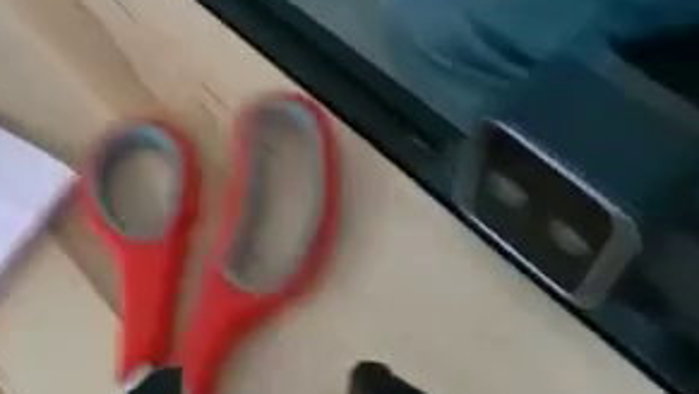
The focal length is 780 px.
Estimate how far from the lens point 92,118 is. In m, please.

0.269 m

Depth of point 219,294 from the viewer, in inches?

9.0 in

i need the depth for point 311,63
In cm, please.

27.3 cm

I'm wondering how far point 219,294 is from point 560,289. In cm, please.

9.4 cm

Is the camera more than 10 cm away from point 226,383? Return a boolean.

true

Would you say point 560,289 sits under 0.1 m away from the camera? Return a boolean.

false

